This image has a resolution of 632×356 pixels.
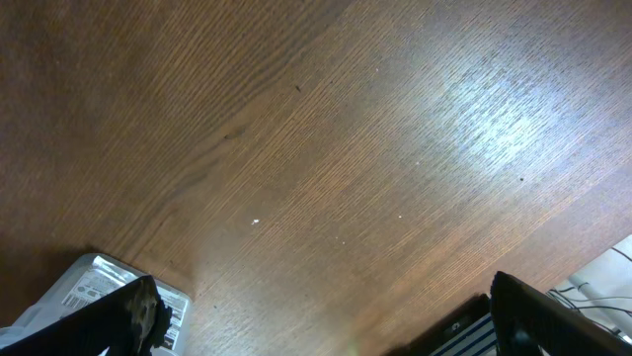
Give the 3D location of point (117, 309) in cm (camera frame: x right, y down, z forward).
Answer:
(-4.5, 3.0, 7.3)

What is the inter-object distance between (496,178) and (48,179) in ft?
1.265

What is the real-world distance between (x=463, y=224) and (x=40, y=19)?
1.235 feet

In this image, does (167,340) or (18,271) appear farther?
(18,271)

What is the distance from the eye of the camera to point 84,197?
0.872ft

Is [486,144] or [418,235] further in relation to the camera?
[418,235]

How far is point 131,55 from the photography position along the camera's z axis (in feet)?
0.733

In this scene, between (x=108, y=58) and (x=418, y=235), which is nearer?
(x=108, y=58)

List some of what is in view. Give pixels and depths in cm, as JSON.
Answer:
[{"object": "printed packet", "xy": [94, 288], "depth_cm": 25.6}]

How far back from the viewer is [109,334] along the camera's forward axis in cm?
7.1

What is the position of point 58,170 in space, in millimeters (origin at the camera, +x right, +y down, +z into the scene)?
(-204, -5, 254)

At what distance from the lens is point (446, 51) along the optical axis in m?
0.243

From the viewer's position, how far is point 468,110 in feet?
0.867

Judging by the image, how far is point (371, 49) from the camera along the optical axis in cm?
23.7

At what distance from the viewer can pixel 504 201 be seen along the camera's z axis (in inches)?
12.10

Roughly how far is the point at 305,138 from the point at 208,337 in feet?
0.823

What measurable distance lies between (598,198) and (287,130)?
1.036 ft

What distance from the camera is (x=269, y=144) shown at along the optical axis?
0.261 meters
